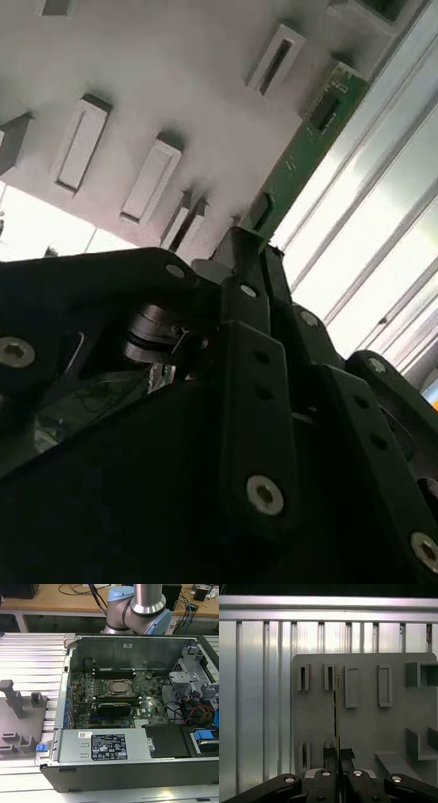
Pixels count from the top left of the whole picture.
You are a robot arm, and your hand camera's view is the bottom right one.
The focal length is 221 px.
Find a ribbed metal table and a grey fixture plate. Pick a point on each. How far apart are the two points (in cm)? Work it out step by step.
Ribbed metal table: at (229, 704), depth: about 32.2 cm
Grey fixture plate: at (368, 720), depth: about 31.6 cm
Gap in the image plane: about 20.3 cm
Depth gap = 32.2 - 31.6 = 0.6 cm
Distance = sqrt(gap in the image plane^2 + depth gap^2) = sqrt(20.3^2 + 0.6^2) = 20.3 cm
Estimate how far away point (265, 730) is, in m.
0.323
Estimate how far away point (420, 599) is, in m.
0.323
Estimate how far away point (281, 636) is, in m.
0.323
